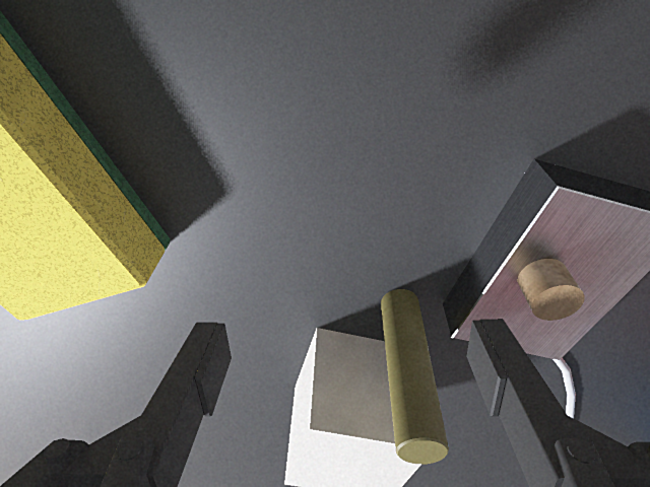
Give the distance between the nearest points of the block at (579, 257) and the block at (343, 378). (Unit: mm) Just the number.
36
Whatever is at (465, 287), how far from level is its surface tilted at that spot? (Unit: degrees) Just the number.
90
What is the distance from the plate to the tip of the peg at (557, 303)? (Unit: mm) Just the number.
15
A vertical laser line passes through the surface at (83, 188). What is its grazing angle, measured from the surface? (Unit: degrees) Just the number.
0
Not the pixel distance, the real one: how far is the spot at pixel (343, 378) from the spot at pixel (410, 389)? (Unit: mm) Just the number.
50
